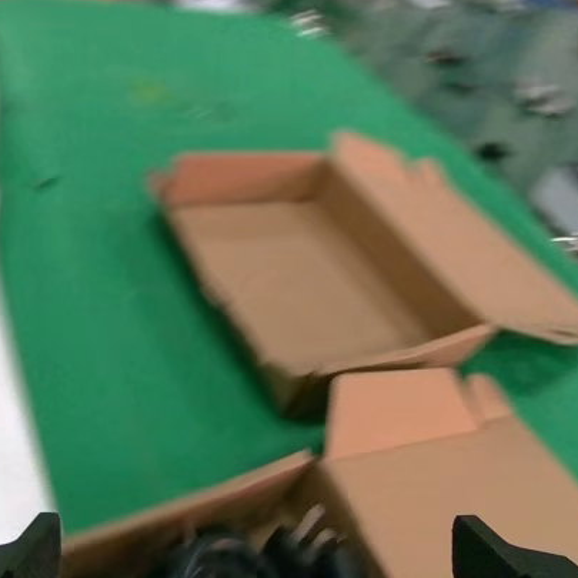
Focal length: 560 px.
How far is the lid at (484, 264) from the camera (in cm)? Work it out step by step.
True size ≈ 31.2 cm
Endpoints: (341, 133), (570, 343)
Apparent size = √((570 - 341)² + (343 - 133)²) = 311 px
Distance = focal length · true size / apparent size = 560 · 31.2 / 311 = 56.2 cm
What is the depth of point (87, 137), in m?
0.586
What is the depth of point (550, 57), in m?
4.582
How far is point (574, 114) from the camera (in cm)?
371.3
